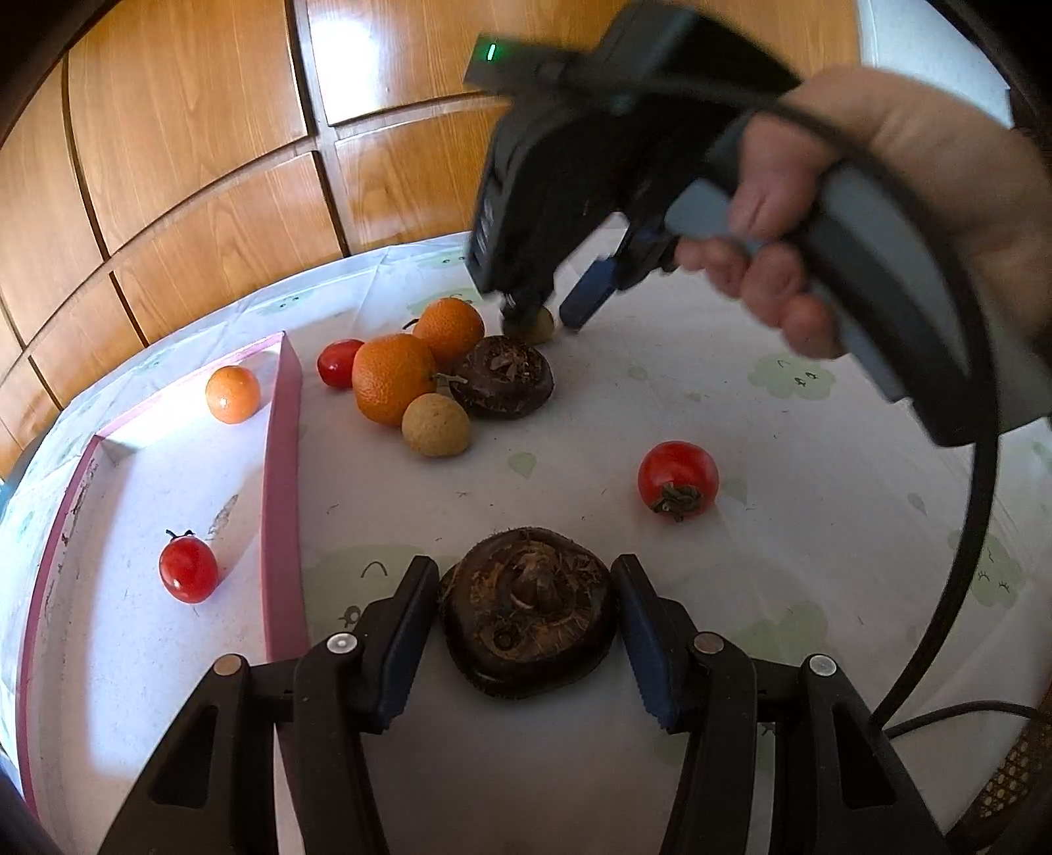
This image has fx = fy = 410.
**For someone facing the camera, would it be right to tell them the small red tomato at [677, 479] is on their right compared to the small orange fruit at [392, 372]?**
No.

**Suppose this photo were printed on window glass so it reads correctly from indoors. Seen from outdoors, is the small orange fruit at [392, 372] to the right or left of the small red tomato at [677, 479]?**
Right.

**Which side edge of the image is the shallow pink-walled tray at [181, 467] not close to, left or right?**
Right.

